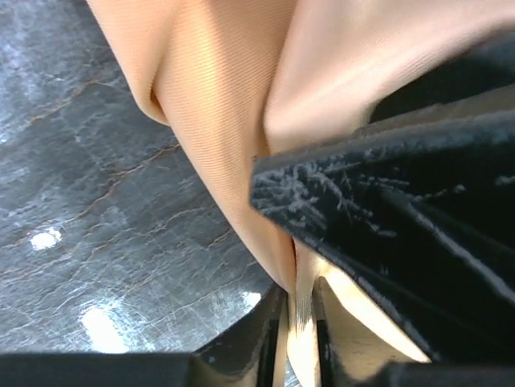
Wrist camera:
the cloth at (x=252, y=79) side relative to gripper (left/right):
Left
